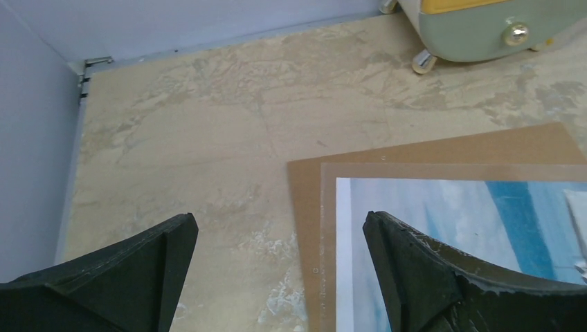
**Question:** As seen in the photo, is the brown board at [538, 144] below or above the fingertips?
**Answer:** above

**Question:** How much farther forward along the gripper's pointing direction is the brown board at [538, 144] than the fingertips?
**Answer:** 14.7 centimetres

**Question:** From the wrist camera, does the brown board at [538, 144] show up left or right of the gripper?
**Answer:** right

